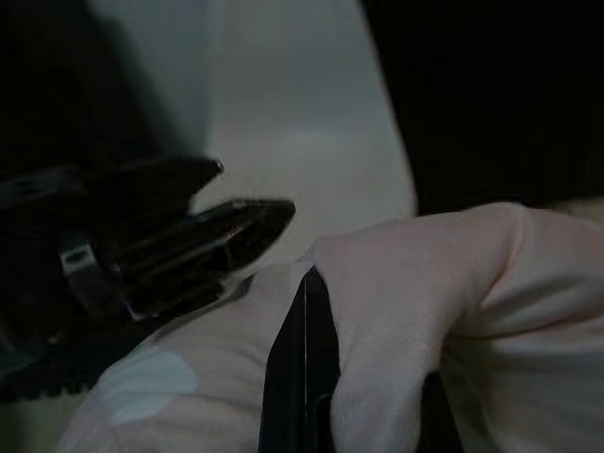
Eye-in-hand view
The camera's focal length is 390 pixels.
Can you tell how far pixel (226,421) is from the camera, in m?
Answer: 0.095 m.
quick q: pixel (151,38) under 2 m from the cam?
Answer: Yes.
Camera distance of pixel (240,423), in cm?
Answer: 9.5 cm.
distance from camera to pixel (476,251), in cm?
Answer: 8.7 cm.
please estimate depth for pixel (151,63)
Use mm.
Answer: 865 mm.
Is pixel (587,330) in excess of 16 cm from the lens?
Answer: No.
